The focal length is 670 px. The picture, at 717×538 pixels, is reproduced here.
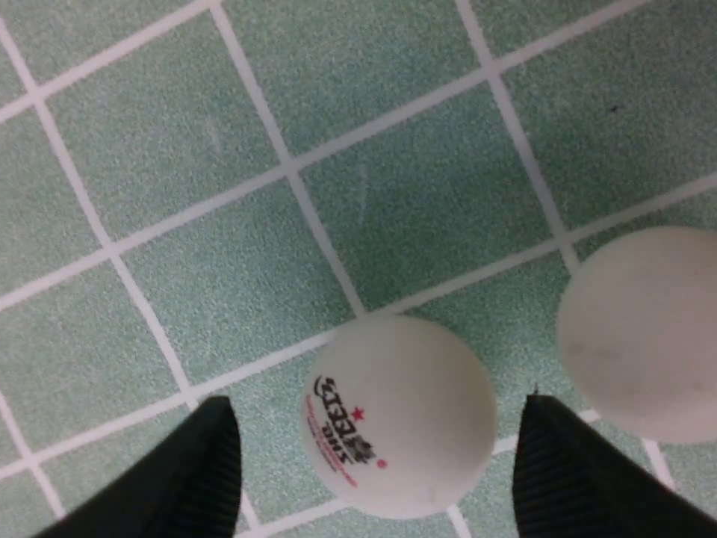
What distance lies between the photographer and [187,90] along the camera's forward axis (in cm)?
15.2

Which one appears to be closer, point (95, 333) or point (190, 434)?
point (190, 434)

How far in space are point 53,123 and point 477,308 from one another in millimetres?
107

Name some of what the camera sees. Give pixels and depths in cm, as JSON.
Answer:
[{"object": "logo-printed ball", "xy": [396, 418], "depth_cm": 11.8}, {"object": "plain ball", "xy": [677, 332], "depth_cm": 11.1}]

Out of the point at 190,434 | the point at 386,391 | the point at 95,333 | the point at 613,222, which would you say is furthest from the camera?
the point at 95,333

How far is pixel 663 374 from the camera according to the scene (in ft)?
0.367

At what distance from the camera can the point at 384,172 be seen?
0.148 meters

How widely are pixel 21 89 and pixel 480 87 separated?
0.344ft

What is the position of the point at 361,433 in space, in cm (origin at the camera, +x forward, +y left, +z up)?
(12.0, -0.1, -2.9)

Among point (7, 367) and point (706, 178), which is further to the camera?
point (7, 367)

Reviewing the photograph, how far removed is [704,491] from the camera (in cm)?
15.0

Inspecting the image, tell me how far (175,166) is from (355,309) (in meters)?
0.053

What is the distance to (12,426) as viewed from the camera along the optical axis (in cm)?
17.3

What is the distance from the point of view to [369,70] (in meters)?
0.146

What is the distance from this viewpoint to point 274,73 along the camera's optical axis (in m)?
0.149

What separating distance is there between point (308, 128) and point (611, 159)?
6.5 centimetres

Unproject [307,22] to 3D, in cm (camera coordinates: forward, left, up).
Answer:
(14.6, 1.1, 5.3)

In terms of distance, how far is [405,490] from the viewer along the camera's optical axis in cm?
11.9
